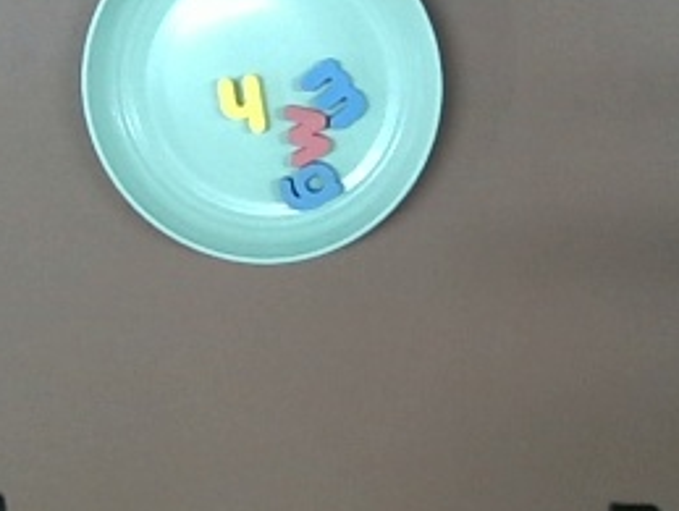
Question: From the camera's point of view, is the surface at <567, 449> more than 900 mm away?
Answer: no

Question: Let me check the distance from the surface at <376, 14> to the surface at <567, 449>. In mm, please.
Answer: I get 288 mm.

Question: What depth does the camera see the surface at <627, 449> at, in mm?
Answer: About 626 mm.

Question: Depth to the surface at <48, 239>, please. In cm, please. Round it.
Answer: The camera is 61 cm from the surface at <48, 239>.

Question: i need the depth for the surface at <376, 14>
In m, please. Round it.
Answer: It's 0.56 m away.

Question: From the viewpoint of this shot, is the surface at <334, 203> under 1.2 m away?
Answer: yes

